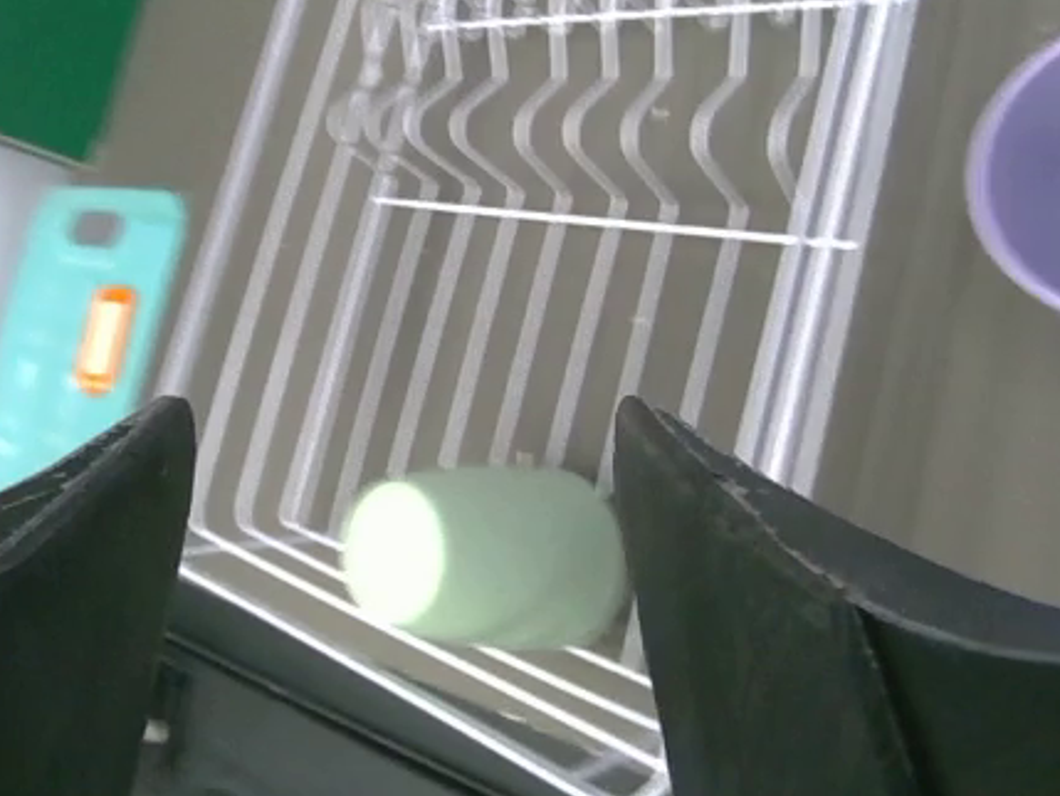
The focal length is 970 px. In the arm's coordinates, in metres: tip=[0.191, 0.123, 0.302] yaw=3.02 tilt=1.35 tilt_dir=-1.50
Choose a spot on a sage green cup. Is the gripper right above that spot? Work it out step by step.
Sage green cup: at (463, 557)
Where the gripper would land: (903, 577)
Offset right in the picture: about -0.121 m
Offset up in the picture: about 0.005 m
Picture right, in the arm's axes = (cos(yaw), sin(yaw)) = (cos(3.02), sin(3.02)) = (-0.993, 0.121)
Picture up, in the arm's axes = (-sin(yaw), cos(yaw)) = (-0.121, -0.993)
Move = offset right * picture right + offset up * picture up = -0.121 * (-0.993, 0.121) + 0.005 * (-0.121, -0.993) = (0.120, -0.020) m
Goal = tip + move = (0.191, 0.123) + (0.120, -0.020) = (0.311, 0.103) m
Length of the move = sqrt(0.120^2 + (-0.020)^2) = 0.122 m
Lined up (within 0.02 m)? 0.122 >= 0.02, so no
